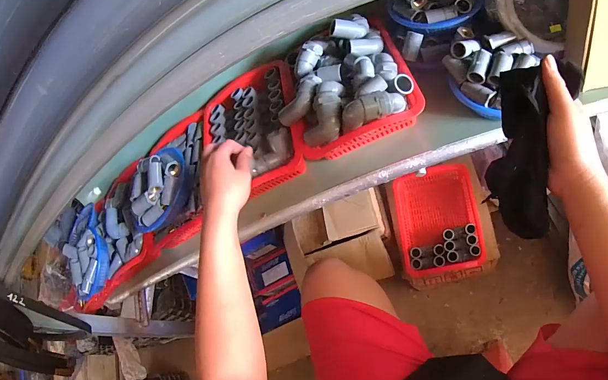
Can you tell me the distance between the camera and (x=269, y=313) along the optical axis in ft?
3.10

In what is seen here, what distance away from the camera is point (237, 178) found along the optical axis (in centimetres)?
48.7

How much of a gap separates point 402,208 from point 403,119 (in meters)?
0.41

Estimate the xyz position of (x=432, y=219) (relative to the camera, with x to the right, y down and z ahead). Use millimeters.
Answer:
(346, 78, 865)

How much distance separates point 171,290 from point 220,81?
26.45 inches

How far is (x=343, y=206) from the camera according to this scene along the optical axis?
0.90m

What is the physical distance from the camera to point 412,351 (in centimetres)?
48.0

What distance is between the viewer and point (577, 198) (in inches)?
9.19

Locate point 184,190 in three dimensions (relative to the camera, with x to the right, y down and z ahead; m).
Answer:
(-0.241, -0.008, 0.647)

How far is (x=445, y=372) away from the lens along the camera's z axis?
1.401 feet

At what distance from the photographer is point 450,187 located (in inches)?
34.07

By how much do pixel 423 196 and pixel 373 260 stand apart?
230 millimetres

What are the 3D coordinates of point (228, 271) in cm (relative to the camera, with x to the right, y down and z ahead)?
(-10.4, 10.2, 43.1)

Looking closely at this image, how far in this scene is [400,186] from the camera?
895 millimetres

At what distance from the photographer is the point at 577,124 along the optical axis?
0.760ft

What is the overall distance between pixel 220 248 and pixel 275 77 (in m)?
0.37
